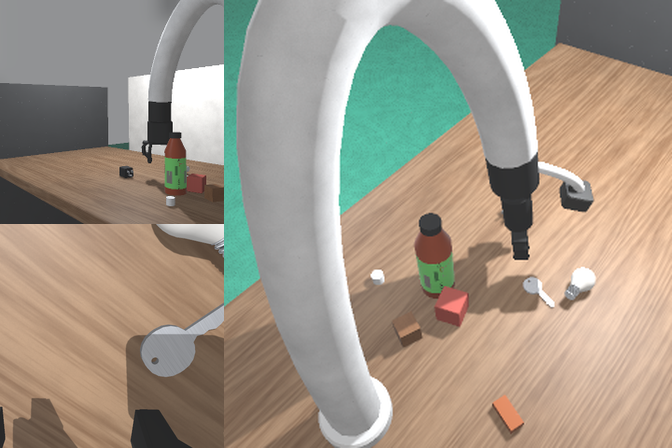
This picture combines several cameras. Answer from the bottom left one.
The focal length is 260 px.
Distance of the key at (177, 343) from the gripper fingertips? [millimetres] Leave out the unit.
73
